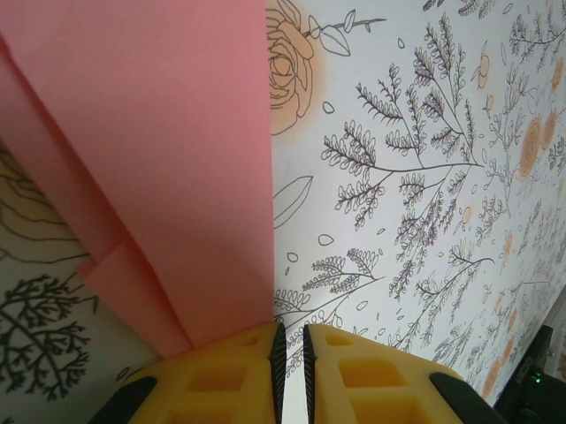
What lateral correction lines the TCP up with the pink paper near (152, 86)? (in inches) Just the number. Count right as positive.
-1.0

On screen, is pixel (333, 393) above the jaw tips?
no

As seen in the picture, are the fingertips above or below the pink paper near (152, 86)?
below

